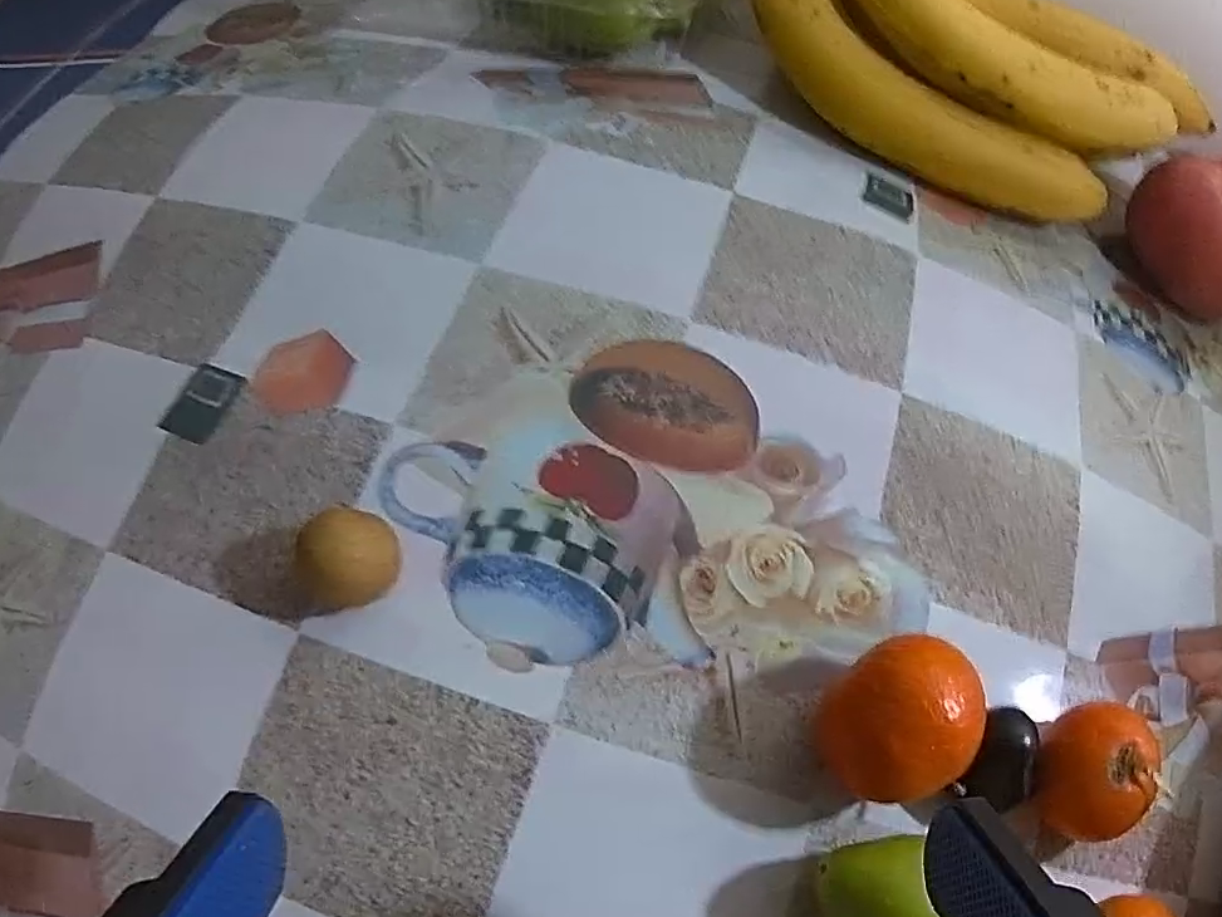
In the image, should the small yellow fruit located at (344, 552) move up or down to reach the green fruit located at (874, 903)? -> down
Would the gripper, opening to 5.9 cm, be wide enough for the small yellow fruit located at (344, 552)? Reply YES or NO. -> YES
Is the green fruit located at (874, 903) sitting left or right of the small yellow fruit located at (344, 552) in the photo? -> right
